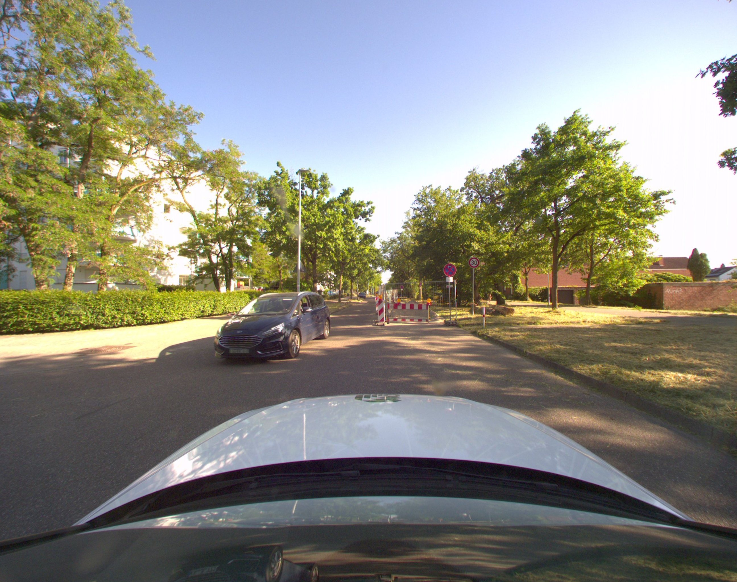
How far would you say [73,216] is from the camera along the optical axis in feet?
42.7

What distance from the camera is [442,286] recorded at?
25.6 metres

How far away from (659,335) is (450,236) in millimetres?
13016

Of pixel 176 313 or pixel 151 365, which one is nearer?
pixel 151 365

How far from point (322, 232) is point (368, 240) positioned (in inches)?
639

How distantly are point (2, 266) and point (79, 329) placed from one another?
34.3 feet

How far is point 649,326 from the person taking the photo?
32.3 feet

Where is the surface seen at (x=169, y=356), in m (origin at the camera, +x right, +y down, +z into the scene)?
(-5.45, 1.78, 7.37)

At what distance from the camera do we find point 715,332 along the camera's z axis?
29.0ft

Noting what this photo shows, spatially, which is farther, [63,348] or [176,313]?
[176,313]

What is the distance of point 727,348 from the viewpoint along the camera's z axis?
6.12 metres

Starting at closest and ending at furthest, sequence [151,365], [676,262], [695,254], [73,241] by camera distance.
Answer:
[151,365]
[73,241]
[695,254]
[676,262]

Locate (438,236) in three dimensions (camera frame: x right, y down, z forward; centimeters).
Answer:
(492, -398, 2094)

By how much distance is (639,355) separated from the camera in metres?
5.62

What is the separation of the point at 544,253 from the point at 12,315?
89.3 feet

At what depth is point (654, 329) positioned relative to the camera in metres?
9.42

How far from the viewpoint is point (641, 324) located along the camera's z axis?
37.6 feet

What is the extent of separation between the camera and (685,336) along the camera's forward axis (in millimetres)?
7990

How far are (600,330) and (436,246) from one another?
14272 mm

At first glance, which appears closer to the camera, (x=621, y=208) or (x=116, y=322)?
(x=116, y=322)

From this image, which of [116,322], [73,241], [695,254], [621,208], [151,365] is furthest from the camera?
[695,254]

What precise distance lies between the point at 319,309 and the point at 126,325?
9.78 m

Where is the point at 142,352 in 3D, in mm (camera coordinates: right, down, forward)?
(-6534, 1769, 7783)
